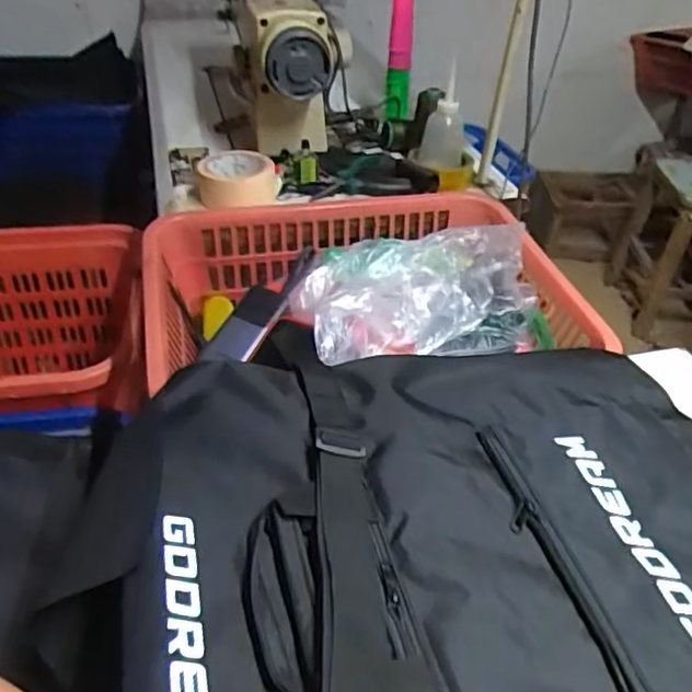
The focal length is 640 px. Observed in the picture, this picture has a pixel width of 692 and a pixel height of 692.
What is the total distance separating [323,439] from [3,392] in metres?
0.47

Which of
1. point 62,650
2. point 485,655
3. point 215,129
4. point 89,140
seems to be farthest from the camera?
point 89,140

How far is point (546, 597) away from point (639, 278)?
5.576 ft

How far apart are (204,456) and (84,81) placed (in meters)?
1.42

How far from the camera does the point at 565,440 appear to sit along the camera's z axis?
20.23 inches

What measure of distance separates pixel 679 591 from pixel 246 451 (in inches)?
12.47

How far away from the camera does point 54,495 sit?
712 millimetres

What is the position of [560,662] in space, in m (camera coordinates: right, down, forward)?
(0.128, 0.190, 0.383)

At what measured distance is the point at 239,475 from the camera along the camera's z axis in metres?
0.48

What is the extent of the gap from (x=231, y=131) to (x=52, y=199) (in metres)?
0.73

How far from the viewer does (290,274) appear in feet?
2.79

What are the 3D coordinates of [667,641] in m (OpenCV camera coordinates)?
(0.199, 0.182, 0.395)

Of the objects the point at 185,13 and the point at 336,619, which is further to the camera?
the point at 185,13

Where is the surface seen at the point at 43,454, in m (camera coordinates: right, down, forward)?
(-0.340, 0.122, 0.719)

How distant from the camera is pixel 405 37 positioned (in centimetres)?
96.5

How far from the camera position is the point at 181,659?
380 mm

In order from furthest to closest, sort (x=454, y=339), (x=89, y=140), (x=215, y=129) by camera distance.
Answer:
(x=89, y=140) > (x=215, y=129) > (x=454, y=339)

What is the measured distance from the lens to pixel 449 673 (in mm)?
372

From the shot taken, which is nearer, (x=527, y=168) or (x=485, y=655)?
(x=485, y=655)

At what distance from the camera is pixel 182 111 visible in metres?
1.06

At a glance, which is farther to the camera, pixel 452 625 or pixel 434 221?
pixel 434 221

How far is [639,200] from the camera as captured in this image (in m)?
1.92

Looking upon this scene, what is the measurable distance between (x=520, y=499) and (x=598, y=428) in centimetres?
10.5
